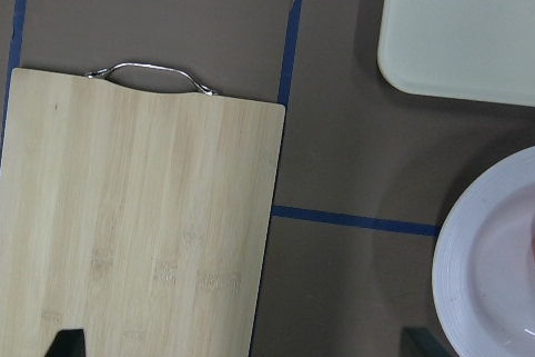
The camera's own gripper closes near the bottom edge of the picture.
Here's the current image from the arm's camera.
Input: How far is the round white plate @ 492,297 from the end of the gripper fingers in cm? Leave out the unit.
Output: 38.5
